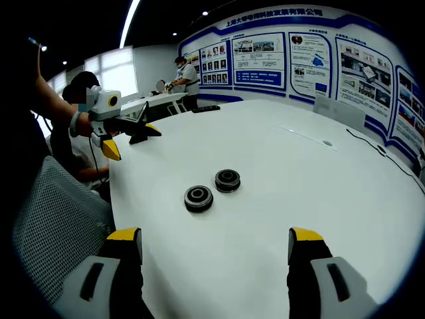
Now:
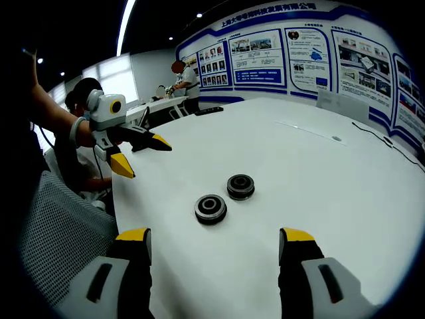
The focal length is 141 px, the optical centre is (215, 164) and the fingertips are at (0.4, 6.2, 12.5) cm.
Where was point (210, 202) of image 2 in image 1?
[198, 192]
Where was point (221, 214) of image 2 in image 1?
[207, 203]
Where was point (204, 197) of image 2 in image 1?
[193, 187]
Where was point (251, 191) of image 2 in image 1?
[237, 184]
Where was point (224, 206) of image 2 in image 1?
[211, 196]
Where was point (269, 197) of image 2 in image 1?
[256, 192]
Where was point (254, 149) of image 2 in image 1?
[245, 148]
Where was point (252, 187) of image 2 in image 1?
[238, 181]
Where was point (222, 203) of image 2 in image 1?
[209, 193]
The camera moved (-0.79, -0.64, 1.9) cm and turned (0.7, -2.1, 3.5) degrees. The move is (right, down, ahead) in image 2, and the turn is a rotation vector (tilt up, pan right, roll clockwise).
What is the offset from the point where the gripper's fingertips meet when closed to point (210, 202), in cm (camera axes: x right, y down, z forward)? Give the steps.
Same point in image 1: (198, 192)
Lens distortion: small
Without the rotation = (198, 192) rotated by (-0.7, 2.1, -3.5) degrees = (205, 195)
Parallax in y = 195 − 202 = -7 px, too small to triangulate
Depth ≈ 18.4 cm
Right of the camera ≈ -0.6 cm
Down from the camera ≈ 5.1 cm
Offset = (right, down, depth) − fingertips = (-0.6, 5.1, 18.4) − (0.4, 6.2, 12.5) = (-1.0, -1.1, 5.9) cm
Between the fingers? no
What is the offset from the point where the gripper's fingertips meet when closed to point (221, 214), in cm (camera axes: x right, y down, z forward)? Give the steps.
Same point in image 1: (207, 203)
Lens distortion: small
Without the rotation = (207, 203) rotated by (-0.7, 2.1, -3.5) degrees = (215, 205)
Parallax in y = 205 − 214 = -9 px, too small to triangulate
Depth ≈ 16.9 cm
Right of the camera ≈ 0.8 cm
Down from the camera ≈ 6.3 cm
Offset = (right, down, depth) − fingertips = (0.8, 6.3, 16.9) − (0.4, 6.2, 12.5) = (0.4, 0.1, 4.4) cm
Between the fingers? no
